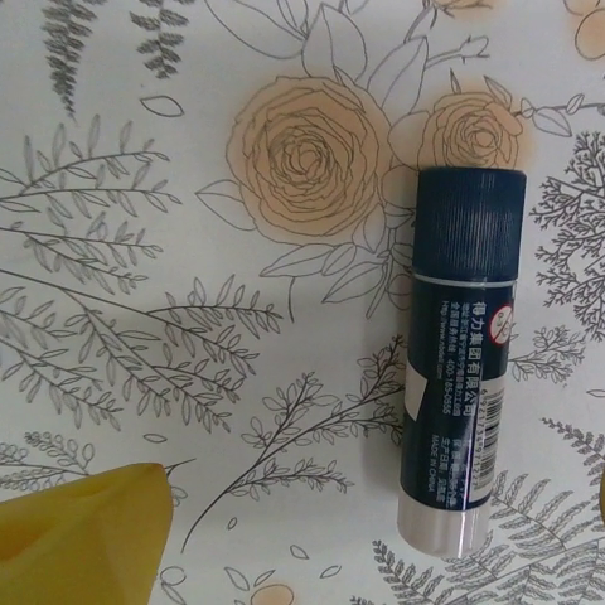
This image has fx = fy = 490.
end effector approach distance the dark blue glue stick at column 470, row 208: 3.6 cm
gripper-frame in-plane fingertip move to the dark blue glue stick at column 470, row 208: 1.9 cm to the right and 4.4 cm up
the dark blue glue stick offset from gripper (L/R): 1.9 cm to the right
